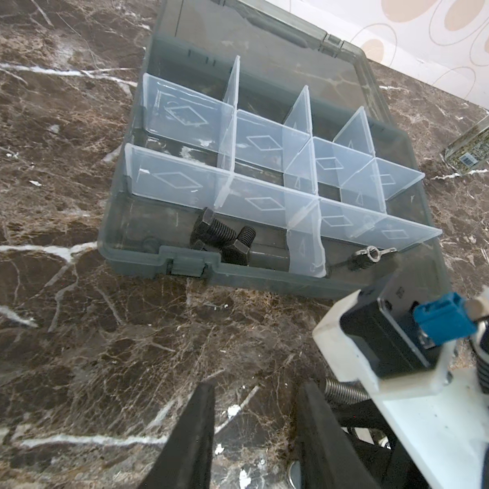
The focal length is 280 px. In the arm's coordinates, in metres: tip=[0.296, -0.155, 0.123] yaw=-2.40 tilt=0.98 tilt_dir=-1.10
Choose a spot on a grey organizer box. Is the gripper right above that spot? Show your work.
Grey organizer box: at (189, 117)
Where the gripper would land: (189, 396)
Offset right in the image ≈ -0.027 m
Offset up in the image ≈ 0.198 m
Image right, in the arm's axes = (cos(yaw), sin(yaw)) = (cos(-2.40), sin(-2.40)) = (-0.737, -0.675)
Image up, in the arm's axes = (-sin(yaw), cos(yaw)) = (0.675, -0.737)
Move = offset right × image right + offset up × image up = -0.027 × (-0.737, -0.675) + 0.198 × (0.675, -0.737) = (0.154, -0.128) m
New position = tip + move = (0.296, -0.155) + (0.154, -0.128) = (0.450, -0.283) m
Length of the move = √(0.154² + (-0.128)²) = 0.200 m
Lined up (within 0.02 m)? 0.200 ≥ 0.02, so no
